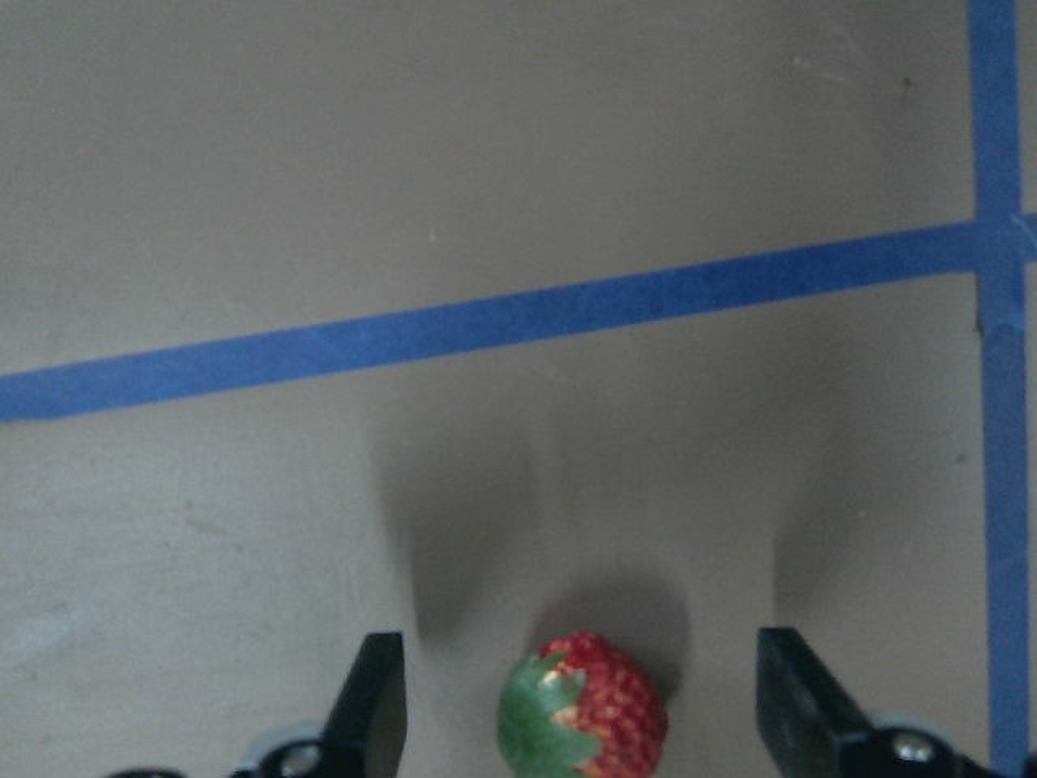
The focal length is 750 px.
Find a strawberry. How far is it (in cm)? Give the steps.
Pixel: (580, 712)
Edges: (499, 705), (661, 705)
Apparent size = 661 - 499 = 162 px
True size ≈ 3.2 cm
Distance = focal length · true size / apparent size = 750 · 3.2 / 162 = 14.8 cm
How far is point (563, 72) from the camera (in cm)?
14.3
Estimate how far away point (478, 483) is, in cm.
15.7
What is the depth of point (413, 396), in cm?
15.3
